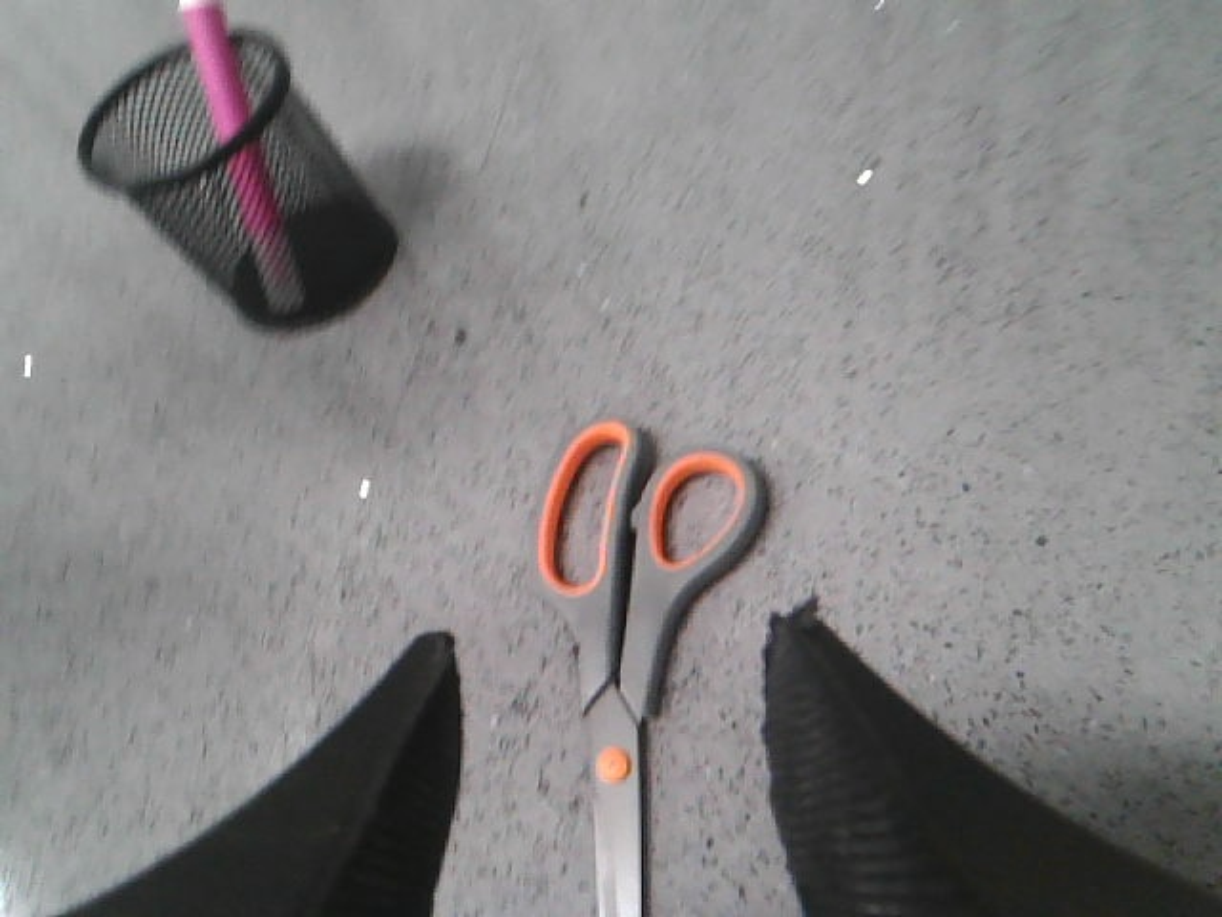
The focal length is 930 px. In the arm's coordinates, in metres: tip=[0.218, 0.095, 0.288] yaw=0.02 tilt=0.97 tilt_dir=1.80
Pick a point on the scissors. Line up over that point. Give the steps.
Scissors: at (625, 612)
Going straight down, the gripper lands at: (804, 880)
Gap right in the picture: about -0.045 m
Gap up in the picture: about 0.081 m
Picture right, in the arm's axes = (cos(yaw), sin(yaw)) = (cos(0.02), sin(0.02)) = (1.000, 0.020)
Picture up, in the arm's axes = (-sin(yaw), cos(yaw)) = (-0.020, 1.000)
Move = gap right * picture right + gap up * picture up = -0.045 * (1.000, 0.020) + 0.081 * (-0.020, 1.000) = (-0.047, 0.080) m
Target = tip + move = (0.218, 0.095) + (-0.047, 0.080) = (0.171, 0.175) m
Distance to move = sqrt((-0.047)^2 + 0.080^2) = 0.093 m
Lined up already (within 0.02 m)? 0.093 >= 0.02, so no
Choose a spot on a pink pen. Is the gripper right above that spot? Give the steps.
Pink pen: at (218, 67)
Going straight down, the gripper lands at: (804, 880)
Gap right in the picture: about -0.159 m
Gap up in the picture: about 0.261 m
Picture right, in the arm's axes = (cos(yaw), sin(yaw)) = (cos(0.02), sin(0.02)) = (1.000, 0.020)
Picture up, in the arm's axes = (-sin(yaw), cos(yaw)) = (-0.020, 1.000)
Move = gap right * picture right + gap up * picture up = -0.159 * (1.000, 0.020) + 0.261 * (-0.020, 1.000) = (-0.164, 0.258) m
Target = tip + move = (0.218, 0.095) + (-0.164, 0.258) = (0.054, 0.353) m
Distance to move = sqrt((-0.164)^2 + 0.258^2) = 0.306 m
Lined up (within 0.02 m)? 0.306 >= 0.02, so no
